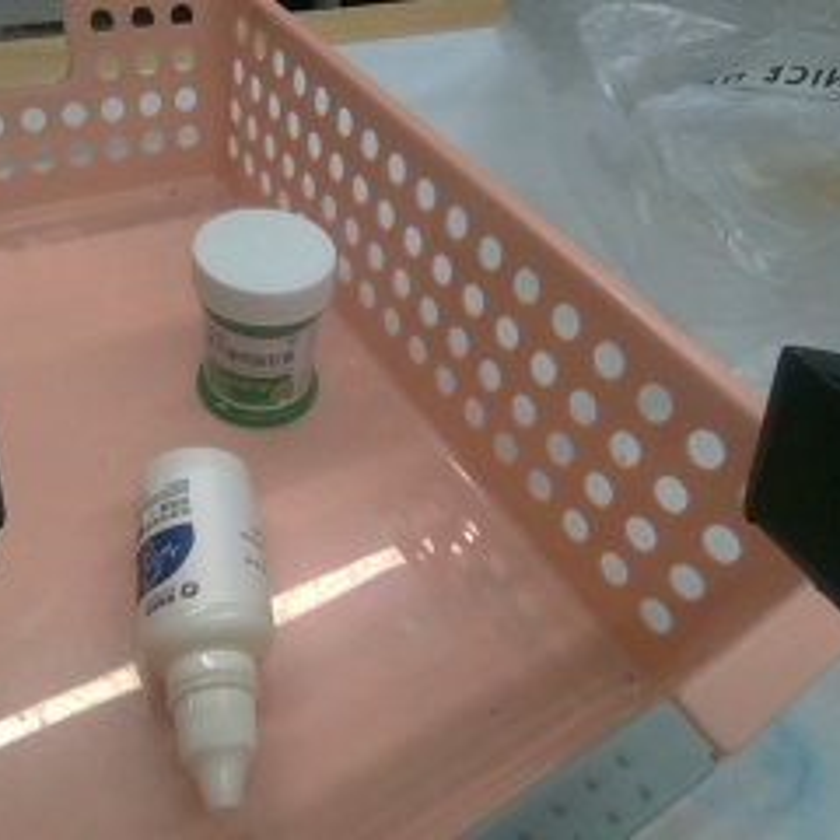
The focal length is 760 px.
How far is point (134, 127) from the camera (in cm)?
29.7
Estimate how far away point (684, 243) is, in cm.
32.6
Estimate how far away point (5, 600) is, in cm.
19.0
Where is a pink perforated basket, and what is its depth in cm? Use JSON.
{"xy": [533, 582], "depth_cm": 21.3}
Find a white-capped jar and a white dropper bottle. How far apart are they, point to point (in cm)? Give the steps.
White-capped jar: pixel (260, 250), depth ≈ 21.1 cm
White dropper bottle: pixel (204, 586), depth ≈ 16.7 cm
Gap across the image ≈ 8.4 cm
Depth gap = 21.1 − 16.7 = 4.4 cm
Total distance = √(gap across the image² + depth gap²) = √(8.4² + 4.4²) = 9.5 cm
